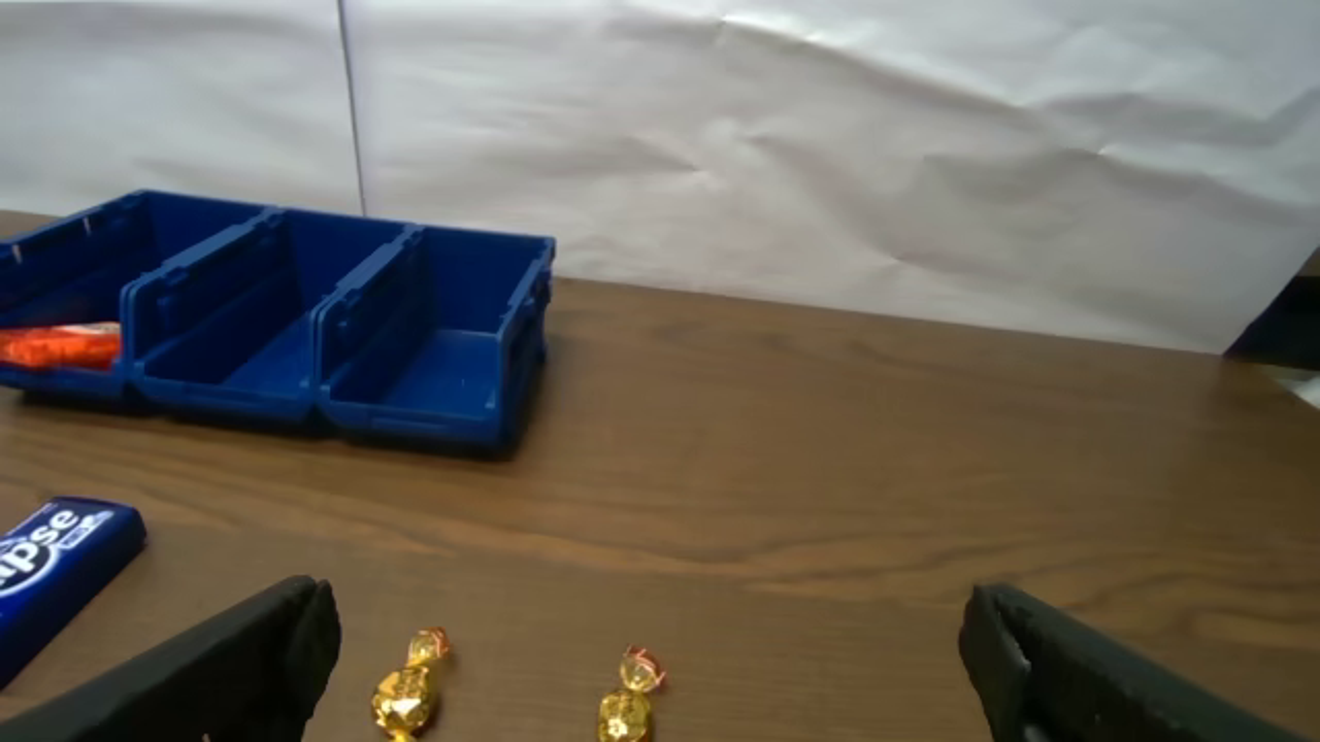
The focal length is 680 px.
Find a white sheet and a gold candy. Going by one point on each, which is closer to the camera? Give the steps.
White sheet: at (1001, 163), depth ≈ 55.2 cm
Gold candy: at (405, 699), depth ≈ 24.5 cm
Compare the depths: 24.5 < 55.2
Closer to the camera: gold candy
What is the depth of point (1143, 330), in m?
0.624
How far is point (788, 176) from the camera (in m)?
0.567
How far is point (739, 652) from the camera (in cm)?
29.4
